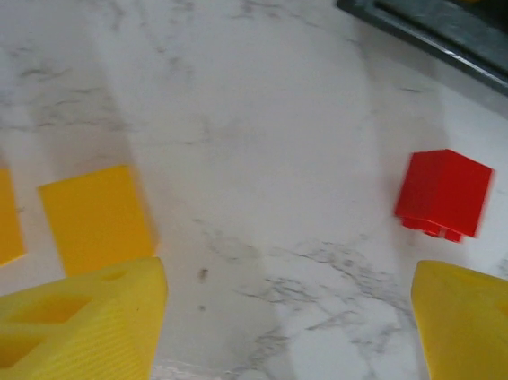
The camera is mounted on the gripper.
### Split the photo with one vertical cut so the red block @ (445, 185) and the yellow brick @ (100, 225) land in different parts: is the yellow brick @ (100, 225) in the right or left part?
A) left B) right
A) left

### Which direction should the red block @ (445, 185) be nudged, right or left, to bring it sideways toward the yellow brick @ (100, 225) in the picture?
A) left B) right
A) left

